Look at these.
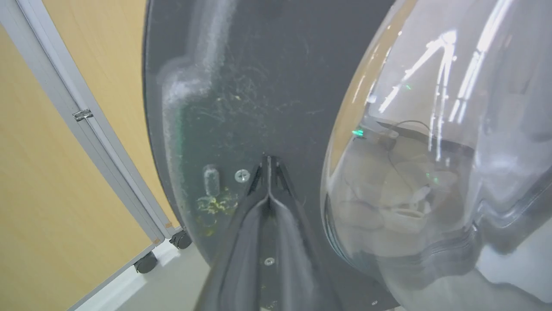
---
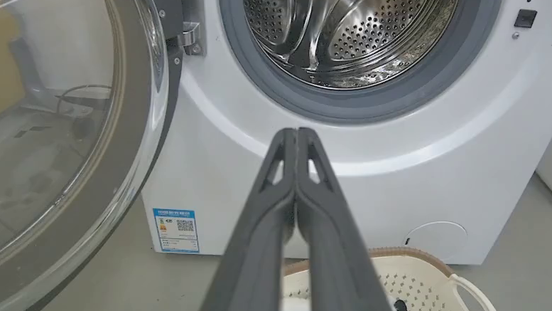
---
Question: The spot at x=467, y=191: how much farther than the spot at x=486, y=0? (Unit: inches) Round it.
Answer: 6 inches

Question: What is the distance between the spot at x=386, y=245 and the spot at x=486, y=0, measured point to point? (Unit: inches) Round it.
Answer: 17 inches

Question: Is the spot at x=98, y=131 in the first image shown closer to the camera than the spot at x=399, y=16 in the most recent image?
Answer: yes

